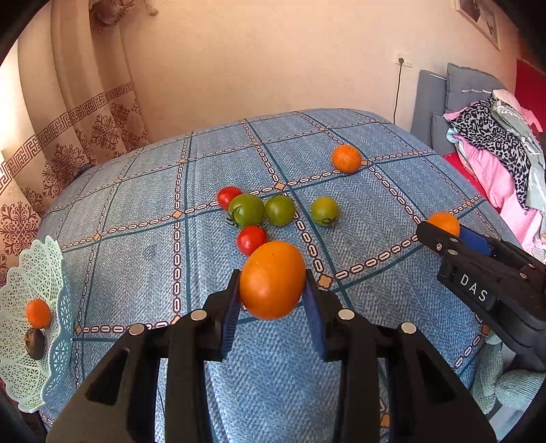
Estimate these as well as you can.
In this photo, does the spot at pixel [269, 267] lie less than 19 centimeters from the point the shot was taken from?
yes

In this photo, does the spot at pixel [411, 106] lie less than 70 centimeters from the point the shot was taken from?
no

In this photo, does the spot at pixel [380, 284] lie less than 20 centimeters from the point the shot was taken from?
yes

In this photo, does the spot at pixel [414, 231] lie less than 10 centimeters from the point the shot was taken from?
no

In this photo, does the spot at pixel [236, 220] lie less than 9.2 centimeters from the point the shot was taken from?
no

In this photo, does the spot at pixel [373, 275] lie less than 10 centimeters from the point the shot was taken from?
no

